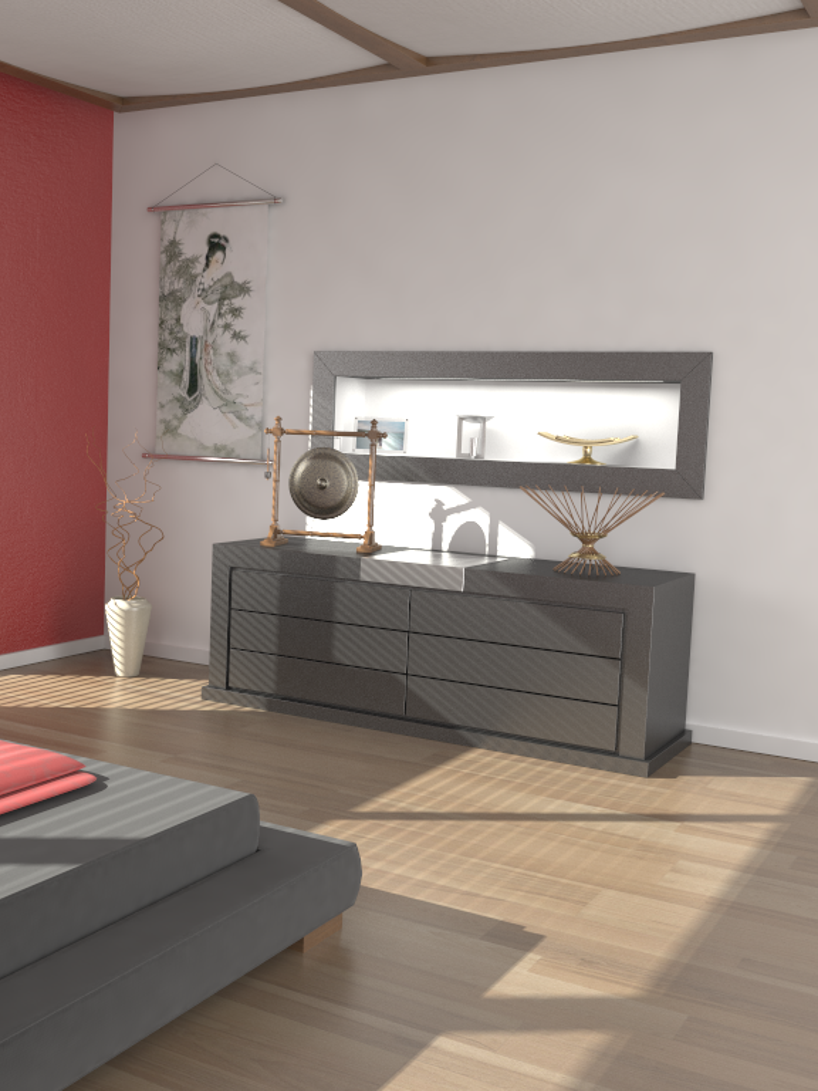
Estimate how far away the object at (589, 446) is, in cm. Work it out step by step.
Opposite edges: (537, 432), (637, 437)
Actual size ≈ 37.5 cm
Size in pixels = √((637 - 537)² + (437 - 432)²) = 100 px
Focal length ≈ 1260 px
Distance from the camera = focal length · actual size / size in pixels = 1260 · 37.5 / 100 = 472.5 cm
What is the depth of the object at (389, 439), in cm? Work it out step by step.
Opposite edges: (356, 439), (406, 439)
Actual size ≈ 20.4 cm
Size in pixels = 406 - 356 = 50 px
Distance from the camera = focal length · actual size / size in pixels = 1260 · 20.4 / 50 = 514.1 cm
